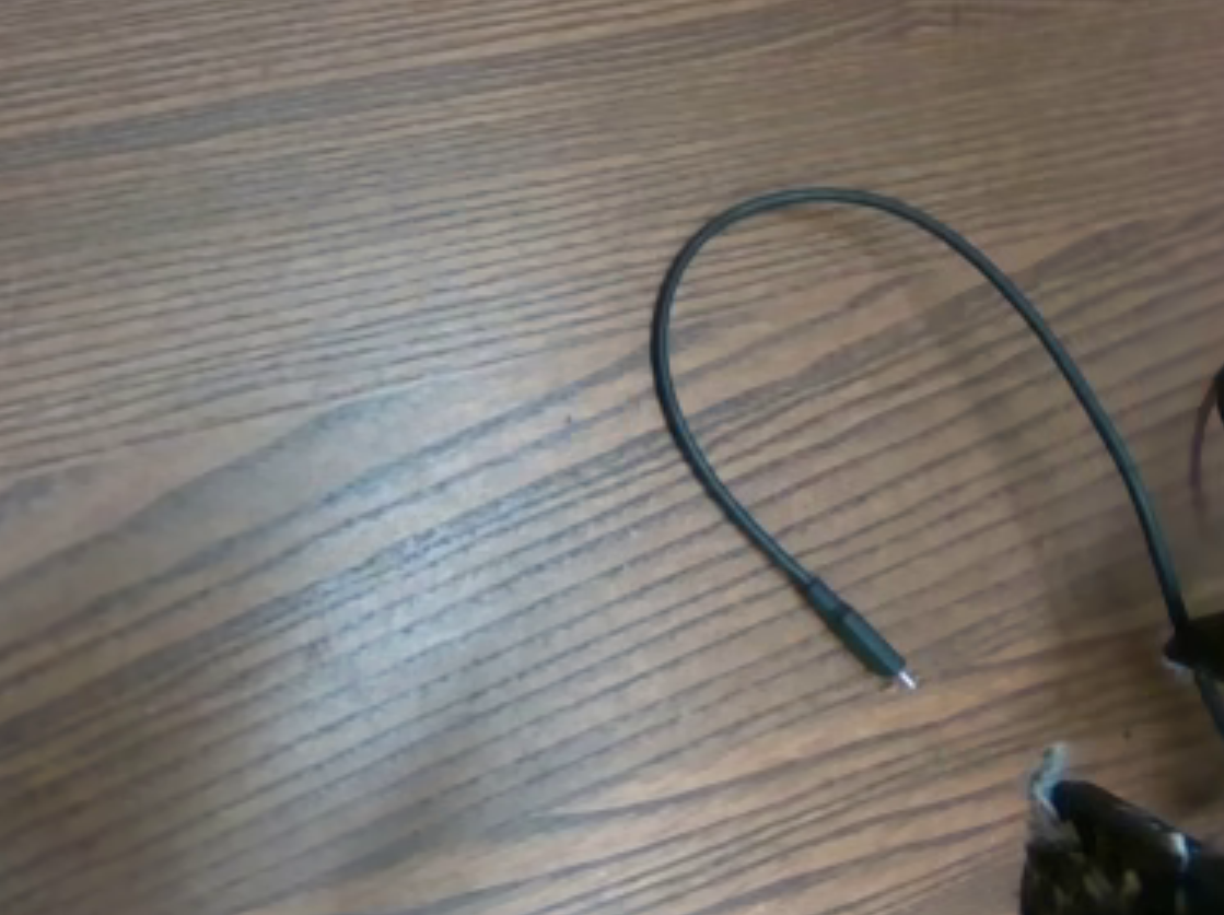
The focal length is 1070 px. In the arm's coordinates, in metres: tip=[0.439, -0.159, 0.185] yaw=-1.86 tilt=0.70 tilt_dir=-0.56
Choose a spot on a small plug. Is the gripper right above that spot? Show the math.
Small plug: at (864, 641)
Going straight down, the gripper lands at: (352, 727)
Error right in the image ~ 0.146 m
Error up in the image ~ 0.026 m
Image right, in the arm's axes = (cos(yaw), sin(yaw)) = (cos(-1.86), sin(-1.86)) = (-0.285, -0.958)
Image up, in the arm's axes = (-sin(yaw), cos(yaw)) = (0.958, -0.285)
Move = error right * image right + error up * image up = 0.146 * (-0.285, -0.958) + 0.026 * (0.958, -0.285) = (-0.017, -0.147) m
New position = tip + move = (0.439, -0.159) + (-0.017, -0.147) = (0.422, -0.306) m
Length of the move = sqrt((-0.017)**2 + (-0.147)**2) = 0.148 m
Lined up (within 0.02 m)? 0.148 >= 0.02, so no
